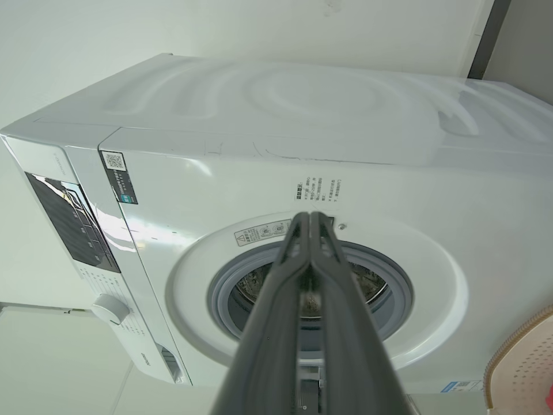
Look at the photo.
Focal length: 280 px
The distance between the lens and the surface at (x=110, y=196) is 0.337 m.
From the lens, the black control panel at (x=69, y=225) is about 0.386 m away.
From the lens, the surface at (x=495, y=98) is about 0.515 m away.
